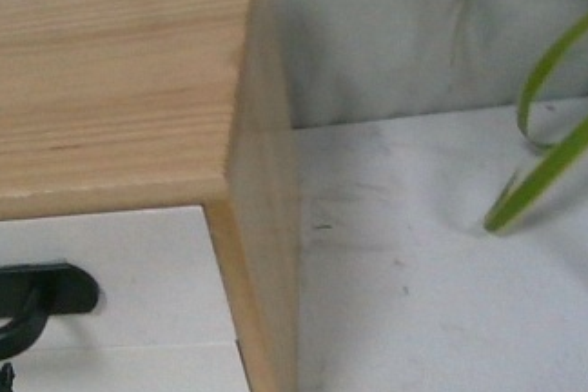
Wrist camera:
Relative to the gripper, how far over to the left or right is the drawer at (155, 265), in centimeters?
The lateral move that lines the hand up with the drawer at (155, 265) is 3.3 cm to the left.
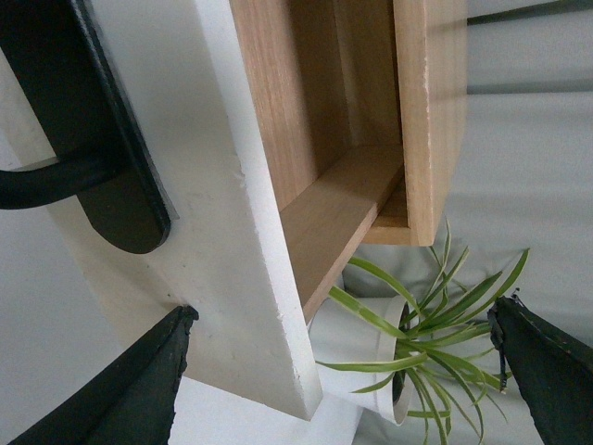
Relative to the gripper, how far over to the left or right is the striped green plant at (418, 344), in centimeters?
The lateral move that lines the hand up with the striped green plant at (418, 344) is 14.7 cm to the right.
